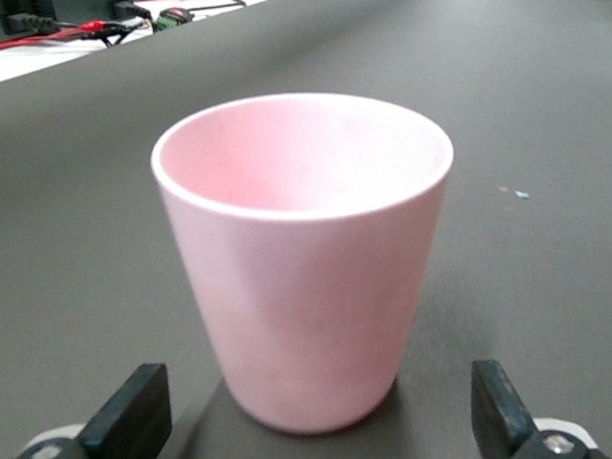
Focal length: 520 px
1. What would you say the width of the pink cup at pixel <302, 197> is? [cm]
6.3 cm.
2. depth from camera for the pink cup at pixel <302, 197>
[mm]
171 mm.
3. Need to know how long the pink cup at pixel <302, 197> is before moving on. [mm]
97 mm.
